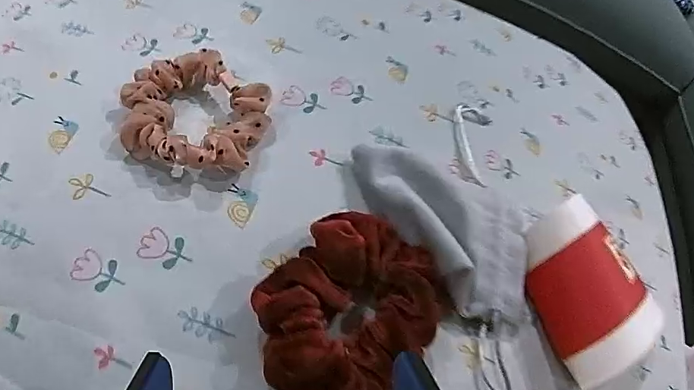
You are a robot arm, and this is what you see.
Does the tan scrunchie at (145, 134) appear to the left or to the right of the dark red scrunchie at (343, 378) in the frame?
left
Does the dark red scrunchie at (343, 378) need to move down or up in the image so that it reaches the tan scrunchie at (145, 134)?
up
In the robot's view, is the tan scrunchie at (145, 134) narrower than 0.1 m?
yes
